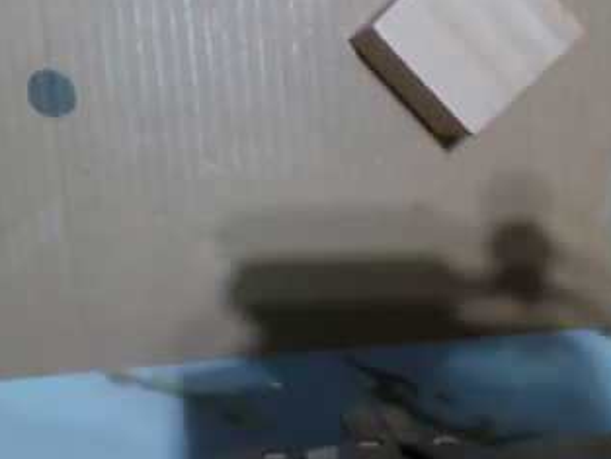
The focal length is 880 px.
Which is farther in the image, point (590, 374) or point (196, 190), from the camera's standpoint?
point (590, 374)

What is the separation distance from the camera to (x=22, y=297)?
1.334 feet

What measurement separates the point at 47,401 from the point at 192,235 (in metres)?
0.11

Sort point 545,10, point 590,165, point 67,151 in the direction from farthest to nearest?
point 590,165, point 67,151, point 545,10

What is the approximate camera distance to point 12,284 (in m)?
0.41

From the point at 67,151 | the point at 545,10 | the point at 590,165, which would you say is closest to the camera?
the point at 545,10

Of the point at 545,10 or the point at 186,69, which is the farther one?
the point at 186,69

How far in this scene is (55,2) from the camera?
391 mm

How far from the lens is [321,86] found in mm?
408

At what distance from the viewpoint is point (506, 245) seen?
0.43 m

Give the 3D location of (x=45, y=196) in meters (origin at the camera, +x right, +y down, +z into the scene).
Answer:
(-0.121, -0.015, 0.402)

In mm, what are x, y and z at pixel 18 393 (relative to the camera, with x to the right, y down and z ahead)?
(-137, 79, 414)

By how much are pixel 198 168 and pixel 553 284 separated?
17.7cm

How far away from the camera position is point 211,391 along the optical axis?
424 millimetres

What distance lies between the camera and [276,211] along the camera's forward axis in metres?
0.41

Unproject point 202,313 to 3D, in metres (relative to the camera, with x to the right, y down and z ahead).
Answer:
(-0.049, 0.040, 0.417)

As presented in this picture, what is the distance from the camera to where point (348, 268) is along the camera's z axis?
42.1 centimetres

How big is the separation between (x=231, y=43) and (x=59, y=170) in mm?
99

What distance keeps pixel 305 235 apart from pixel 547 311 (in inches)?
4.80

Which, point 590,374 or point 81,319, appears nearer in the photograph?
point 81,319

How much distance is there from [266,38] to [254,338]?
0.14 m

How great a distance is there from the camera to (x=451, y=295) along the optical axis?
1.405ft

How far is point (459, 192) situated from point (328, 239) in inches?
2.55
